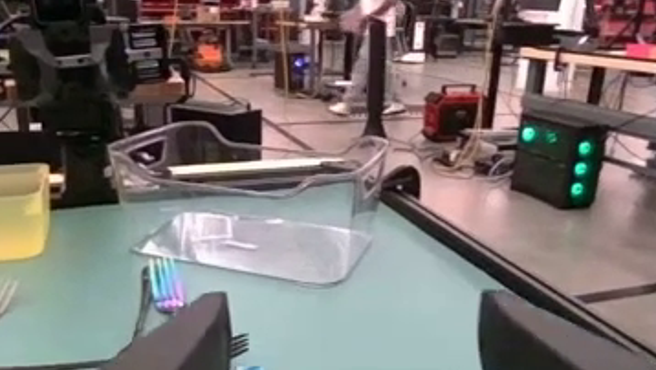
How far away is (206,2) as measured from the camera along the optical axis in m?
4.118

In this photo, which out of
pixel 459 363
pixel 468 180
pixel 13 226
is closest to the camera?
pixel 459 363

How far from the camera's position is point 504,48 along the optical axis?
3.020 m

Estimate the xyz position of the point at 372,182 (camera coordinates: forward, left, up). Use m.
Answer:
(0.699, -0.051, 0.002)

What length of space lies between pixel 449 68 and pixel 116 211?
3.996 meters

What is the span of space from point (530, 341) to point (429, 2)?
4481mm

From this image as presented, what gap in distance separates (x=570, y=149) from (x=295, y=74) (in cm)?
201.1

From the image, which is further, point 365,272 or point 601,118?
point 601,118

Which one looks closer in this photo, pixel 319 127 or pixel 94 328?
pixel 94 328

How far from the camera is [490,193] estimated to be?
3.461 meters

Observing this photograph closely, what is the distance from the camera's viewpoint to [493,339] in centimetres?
9.7

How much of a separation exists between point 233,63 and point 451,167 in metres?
1.733

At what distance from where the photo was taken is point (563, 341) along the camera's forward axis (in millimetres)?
81

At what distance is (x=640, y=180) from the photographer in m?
3.754

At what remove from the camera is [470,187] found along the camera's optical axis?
3566 millimetres

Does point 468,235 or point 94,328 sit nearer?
point 94,328

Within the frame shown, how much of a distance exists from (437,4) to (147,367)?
4.512 metres

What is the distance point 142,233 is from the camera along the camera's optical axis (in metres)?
0.606

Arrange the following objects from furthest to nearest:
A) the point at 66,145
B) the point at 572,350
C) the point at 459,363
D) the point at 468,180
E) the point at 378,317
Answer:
the point at 468,180 → the point at 66,145 → the point at 378,317 → the point at 459,363 → the point at 572,350

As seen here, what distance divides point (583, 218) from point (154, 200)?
286.2 centimetres

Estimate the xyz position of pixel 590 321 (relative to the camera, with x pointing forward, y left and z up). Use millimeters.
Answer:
(452, -198, -104)

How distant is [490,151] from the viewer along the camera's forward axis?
3.544 meters

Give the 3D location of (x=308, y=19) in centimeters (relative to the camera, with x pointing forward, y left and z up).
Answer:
(424.3, 14.3, 115.7)
